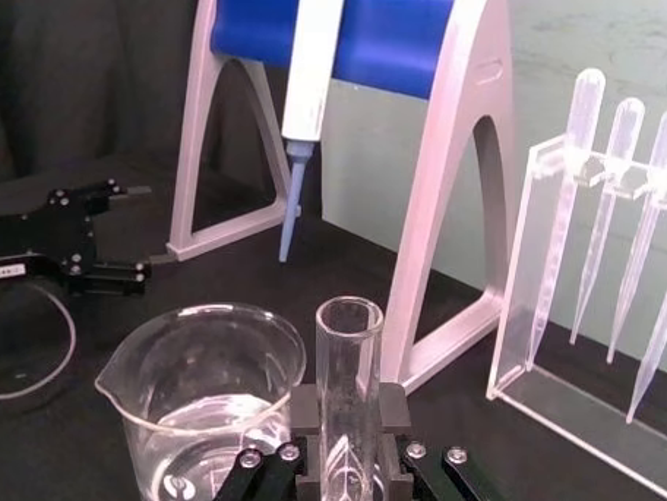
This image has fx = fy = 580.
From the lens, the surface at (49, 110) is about 30.9 inches away.
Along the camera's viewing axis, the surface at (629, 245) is 29.4 inches out.
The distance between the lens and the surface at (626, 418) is 15.5 inches.
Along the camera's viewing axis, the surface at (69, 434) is 15.3 inches out.
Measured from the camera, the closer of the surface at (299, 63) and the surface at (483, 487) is the surface at (483, 487).
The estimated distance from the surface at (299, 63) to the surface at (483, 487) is 13.0 inches.
